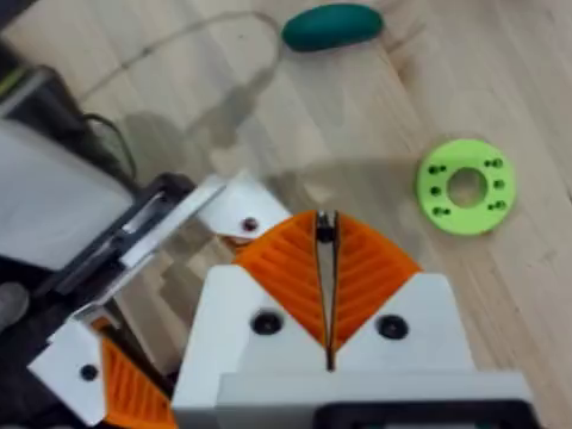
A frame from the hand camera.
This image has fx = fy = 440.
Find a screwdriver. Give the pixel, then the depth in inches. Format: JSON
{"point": null, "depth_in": null}
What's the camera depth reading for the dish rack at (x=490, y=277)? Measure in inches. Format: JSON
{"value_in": null}
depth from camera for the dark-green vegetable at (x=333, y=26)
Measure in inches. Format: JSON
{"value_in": 14.7}
